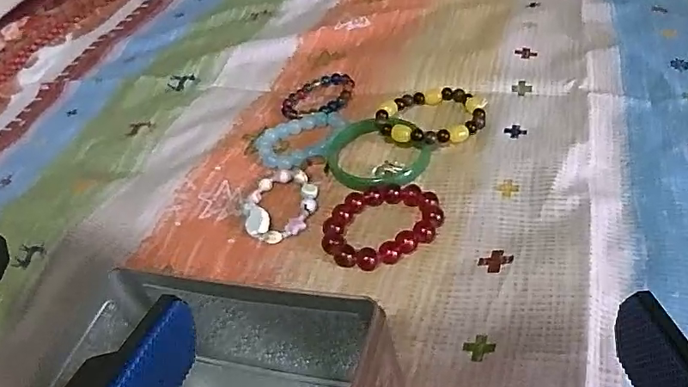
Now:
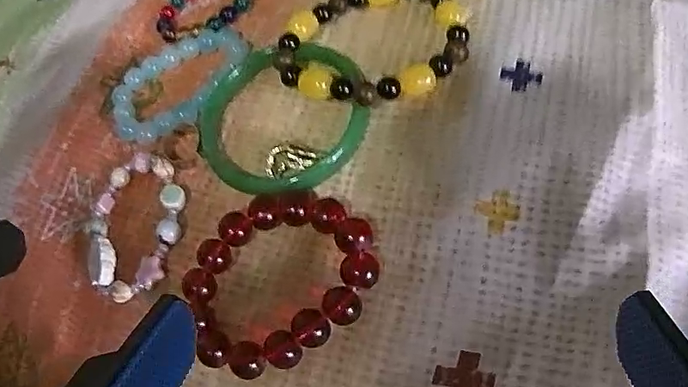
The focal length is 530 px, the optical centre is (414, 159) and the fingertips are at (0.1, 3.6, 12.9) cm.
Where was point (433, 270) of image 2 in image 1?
[473, 217]
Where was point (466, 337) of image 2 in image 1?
[495, 244]
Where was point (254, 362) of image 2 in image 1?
[373, 259]
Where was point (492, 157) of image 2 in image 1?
[502, 166]
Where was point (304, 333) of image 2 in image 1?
[402, 244]
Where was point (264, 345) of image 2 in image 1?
[378, 250]
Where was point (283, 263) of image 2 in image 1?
[385, 218]
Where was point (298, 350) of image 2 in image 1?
[398, 255]
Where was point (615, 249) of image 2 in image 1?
[571, 198]
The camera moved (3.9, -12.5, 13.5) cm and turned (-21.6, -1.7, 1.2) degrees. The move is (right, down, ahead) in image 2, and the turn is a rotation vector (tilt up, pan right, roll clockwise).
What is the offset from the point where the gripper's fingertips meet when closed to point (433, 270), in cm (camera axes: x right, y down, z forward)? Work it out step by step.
Match in image 1: (473, 217)
Lens distortion: small
Corrected for the turn = (473, 217) rotated by (21.6, 1.7, -1.2) degrees = (490, 12)
Parallax in y = 12 - 270 = -258 px
Pixels from centre = 12 - 159 = -147 px
Depth = (focal length * move down - pixels from centre * move ahead) / parallax = (530 * (-12.5) - (-147) * 13.5) / (-258) = (-6625 - (-1984.5)) / (-258) = -4640.5 / (-258) = 18.0 cm
Right of the camera = (x - centre x) * depth / focal length = (433 - 414) * 18.0 / 530 = 0.6 cm
Down from the camera = (y - centre y) * depth / focal length = (270 - 159) * 18.0 / 530 = 3.8 cm
Offset = (right, down, depth) - fingertips = (0.6, 3.8, 18.0) - (0.1, 3.6, 12.9) = (0.5, 0.2, 5.1) cm
If I closed now, would that point be between the fingertips? no
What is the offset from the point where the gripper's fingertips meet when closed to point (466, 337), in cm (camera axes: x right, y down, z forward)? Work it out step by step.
Match in image 1: (495, 244)
Lens distortion: small
Corrected for the turn = (495, 244) rotated by (21.6, 1.7, -1.2) degrees = (512, 40)
Parallax in y = 40 - 337 = -297 px
Pixels from centre = 40 - 159 = -119 px
Depth = (focal length * move down - pixels from centre * move ahead) / parallax = (530 * (-12.5) - (-119) * 13.5) / (-297) = (-6625 - (-1606.5)) / (-297) = -5018.5 / (-297) = 16.9 cm
Right of the camera ≈ 1.8 cm
Down from the camera ≈ 5.9 cm
Offset = (right, down, depth) - fingertips = (1.8, 5.9, 16.9) - (0.1, 3.6, 12.9) = (1.7, 2.3, 4.0) cm
If I closed now, would that point be between the fingertips? no
